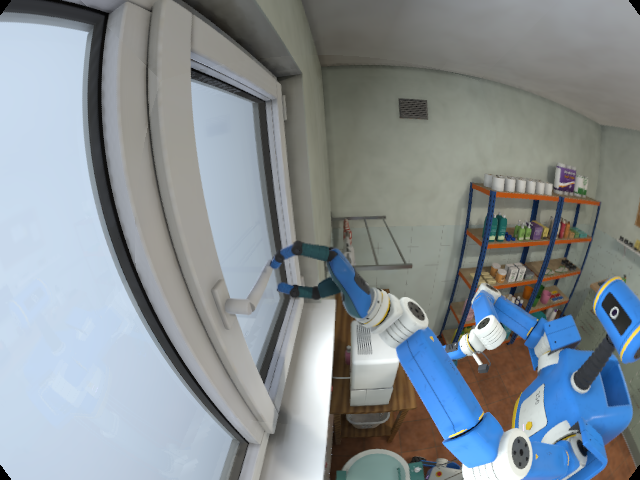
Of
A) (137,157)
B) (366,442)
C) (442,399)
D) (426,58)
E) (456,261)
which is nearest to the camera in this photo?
(137,157)

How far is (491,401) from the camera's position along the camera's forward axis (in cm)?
144.8

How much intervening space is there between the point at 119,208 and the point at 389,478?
1.418m

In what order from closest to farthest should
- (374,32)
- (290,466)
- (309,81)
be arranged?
(290,466) < (309,81) < (374,32)

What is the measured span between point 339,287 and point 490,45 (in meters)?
1.543

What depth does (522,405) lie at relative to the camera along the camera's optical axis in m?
0.434

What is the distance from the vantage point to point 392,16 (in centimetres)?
69.5

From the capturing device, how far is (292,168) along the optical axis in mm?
755

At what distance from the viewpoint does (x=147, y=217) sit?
0.623 feet

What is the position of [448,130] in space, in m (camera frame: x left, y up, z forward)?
(-1.043, 0.889, 1.572)

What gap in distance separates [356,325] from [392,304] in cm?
88.0

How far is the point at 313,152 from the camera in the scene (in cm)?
86.2

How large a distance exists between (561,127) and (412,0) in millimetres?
2301

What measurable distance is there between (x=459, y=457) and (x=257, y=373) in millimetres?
386

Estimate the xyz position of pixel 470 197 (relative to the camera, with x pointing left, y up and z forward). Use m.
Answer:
(-1.303, 0.368, 1.731)

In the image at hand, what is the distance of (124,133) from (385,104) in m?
1.827

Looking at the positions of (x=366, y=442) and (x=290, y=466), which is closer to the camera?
(x=290, y=466)

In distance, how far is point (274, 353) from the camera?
0.604 meters

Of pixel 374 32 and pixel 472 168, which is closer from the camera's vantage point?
pixel 374 32

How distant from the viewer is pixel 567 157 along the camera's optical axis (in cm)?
141.7

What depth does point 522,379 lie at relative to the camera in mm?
1516

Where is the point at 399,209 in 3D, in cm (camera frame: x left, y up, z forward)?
(-66.5, 25.5, 188.2)

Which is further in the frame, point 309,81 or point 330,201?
point 330,201
